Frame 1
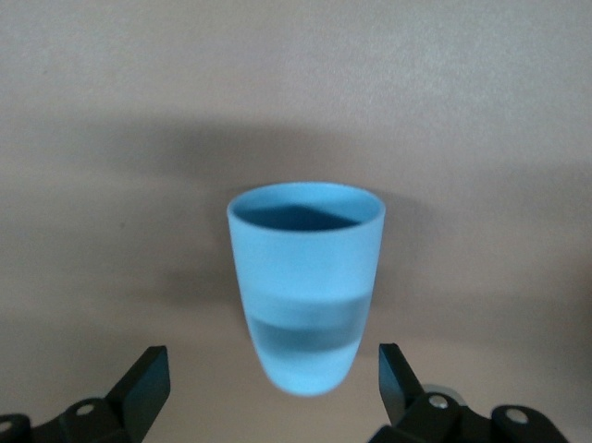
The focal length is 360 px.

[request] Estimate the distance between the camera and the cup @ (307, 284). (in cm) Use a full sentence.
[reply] The image puts the cup @ (307, 284) at a depth of 17.3 centimeters.
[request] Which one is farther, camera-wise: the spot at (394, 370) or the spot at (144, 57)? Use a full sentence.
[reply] Checking the spot at (394, 370) against the spot at (144, 57), the farther from the camera turns out to be the spot at (144, 57).
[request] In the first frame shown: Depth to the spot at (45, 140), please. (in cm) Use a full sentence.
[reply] Seen from the camera, the spot at (45, 140) lies at a depth of 22.8 centimeters.
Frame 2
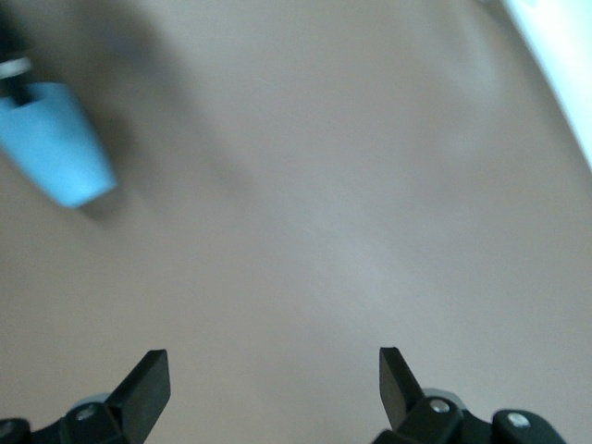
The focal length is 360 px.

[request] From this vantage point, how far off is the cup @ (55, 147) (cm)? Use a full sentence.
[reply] The distance between the lens and the cup @ (55, 147) is 33.5 centimeters.
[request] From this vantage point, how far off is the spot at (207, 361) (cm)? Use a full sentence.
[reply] The spot at (207, 361) is at a depth of 45.2 centimeters.
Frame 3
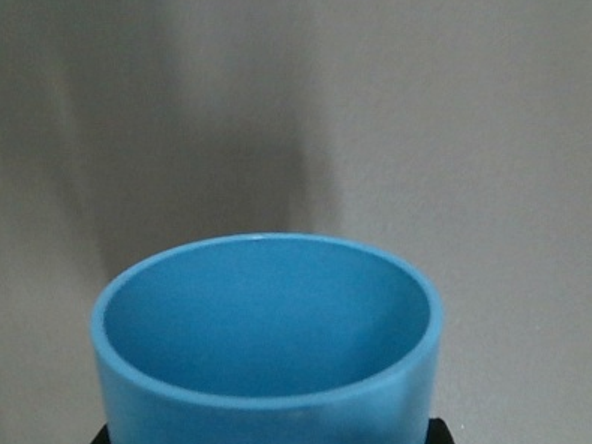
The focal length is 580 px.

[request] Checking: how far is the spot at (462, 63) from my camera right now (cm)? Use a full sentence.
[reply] Looking through the camera, the spot at (462, 63) is about 22.2 centimeters away.
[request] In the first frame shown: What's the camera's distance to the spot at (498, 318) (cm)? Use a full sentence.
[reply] Looking through the camera, the spot at (498, 318) is about 23.7 centimeters away.
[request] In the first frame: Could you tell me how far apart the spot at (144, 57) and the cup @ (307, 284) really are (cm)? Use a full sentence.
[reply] The cup @ (307, 284) lies at a distance from the spot at (144, 57) of about 16.1 centimeters.
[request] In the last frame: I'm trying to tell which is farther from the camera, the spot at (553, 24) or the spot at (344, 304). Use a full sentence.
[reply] Of the spot at (553, 24) and the spot at (344, 304), the more distant from the viewpoint is the spot at (553, 24).
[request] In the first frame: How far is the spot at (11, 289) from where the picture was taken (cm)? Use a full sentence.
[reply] Seen from the camera, the spot at (11, 289) lies at a depth of 26.7 centimeters.
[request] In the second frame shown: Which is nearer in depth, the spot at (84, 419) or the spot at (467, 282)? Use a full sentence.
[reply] The spot at (84, 419) and the spot at (467, 282) differ in depth, and the closer of them is the spot at (84, 419).
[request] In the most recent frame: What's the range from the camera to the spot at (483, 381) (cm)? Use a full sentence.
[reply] The distance from the camera to the spot at (483, 381) is 24.3 centimeters.
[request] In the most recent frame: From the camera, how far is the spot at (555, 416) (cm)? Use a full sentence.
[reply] Relative to the camera, the spot at (555, 416) sits at a depth of 24.9 centimeters.
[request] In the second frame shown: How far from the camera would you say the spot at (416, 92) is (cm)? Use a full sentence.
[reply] The estimated depth of the spot at (416, 92) from the camera is 41.8 centimeters.
